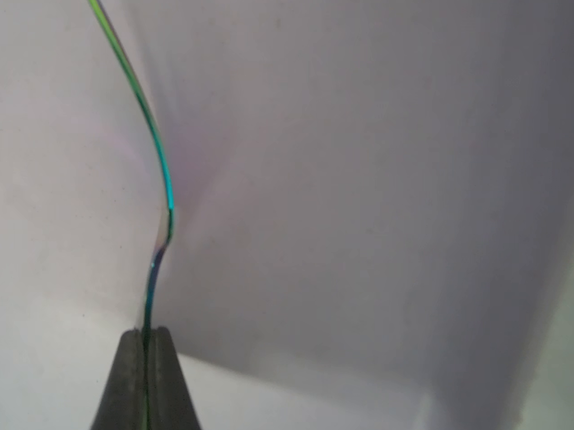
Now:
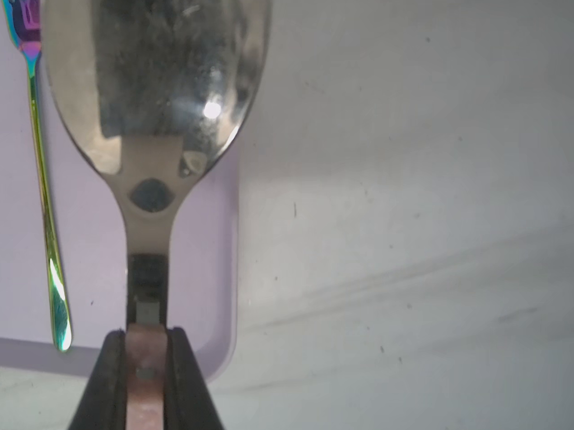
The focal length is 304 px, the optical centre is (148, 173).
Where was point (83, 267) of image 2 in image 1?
out of view
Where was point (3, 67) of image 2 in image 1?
[66, 224]
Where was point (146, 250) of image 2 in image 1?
out of view
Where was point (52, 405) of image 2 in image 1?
out of view
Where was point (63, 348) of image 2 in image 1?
out of view
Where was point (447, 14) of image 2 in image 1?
out of view
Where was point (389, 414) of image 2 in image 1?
out of view
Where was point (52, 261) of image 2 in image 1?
out of view
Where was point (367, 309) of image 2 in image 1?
out of view
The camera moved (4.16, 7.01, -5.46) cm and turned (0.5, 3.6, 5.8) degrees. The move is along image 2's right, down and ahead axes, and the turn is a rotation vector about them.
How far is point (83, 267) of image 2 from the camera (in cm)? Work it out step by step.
Match in image 1: out of view, so can't triangulate
Depth ≈ 16.7 cm
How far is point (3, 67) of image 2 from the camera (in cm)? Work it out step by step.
Match in image 1: (66, 224)
Lens distortion: small, but non-square pixels can throw off triangulation
Depth ≈ 15.4 cm
